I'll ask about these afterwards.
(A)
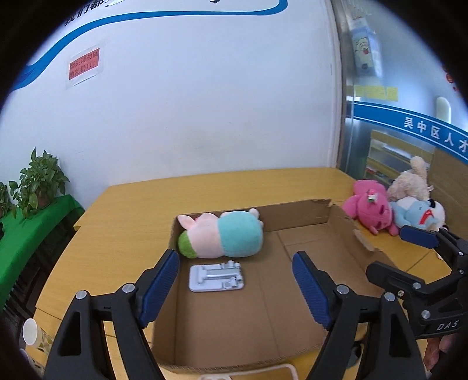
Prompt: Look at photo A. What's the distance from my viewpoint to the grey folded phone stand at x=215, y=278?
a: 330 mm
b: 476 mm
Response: a

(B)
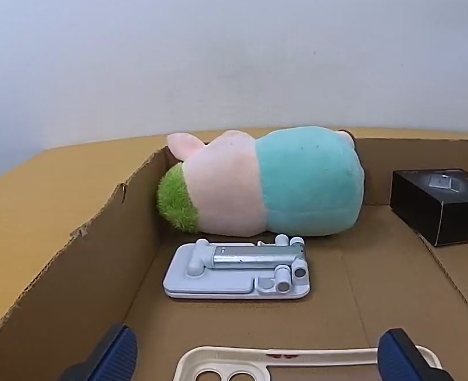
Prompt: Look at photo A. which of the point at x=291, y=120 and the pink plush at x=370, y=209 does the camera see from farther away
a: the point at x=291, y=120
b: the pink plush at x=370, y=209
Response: a

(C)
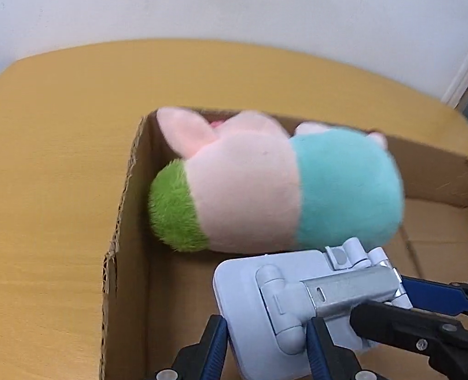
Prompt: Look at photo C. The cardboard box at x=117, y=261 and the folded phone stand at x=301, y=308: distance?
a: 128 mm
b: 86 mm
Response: b

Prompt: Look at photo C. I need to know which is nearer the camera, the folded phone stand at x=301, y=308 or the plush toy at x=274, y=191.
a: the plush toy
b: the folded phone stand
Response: b

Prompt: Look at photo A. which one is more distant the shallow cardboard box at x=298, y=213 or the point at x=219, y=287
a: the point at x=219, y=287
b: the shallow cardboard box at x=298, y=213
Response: b

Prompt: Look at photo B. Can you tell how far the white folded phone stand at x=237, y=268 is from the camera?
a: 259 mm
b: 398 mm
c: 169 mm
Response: a

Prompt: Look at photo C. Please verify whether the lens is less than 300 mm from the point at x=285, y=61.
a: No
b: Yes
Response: a

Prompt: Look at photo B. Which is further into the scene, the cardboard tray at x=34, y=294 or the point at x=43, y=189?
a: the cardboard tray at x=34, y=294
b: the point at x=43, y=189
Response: b

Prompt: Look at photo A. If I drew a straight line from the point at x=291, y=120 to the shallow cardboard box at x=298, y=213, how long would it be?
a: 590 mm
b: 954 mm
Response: a

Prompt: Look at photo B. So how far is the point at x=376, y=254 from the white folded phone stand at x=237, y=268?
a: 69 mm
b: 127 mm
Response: b

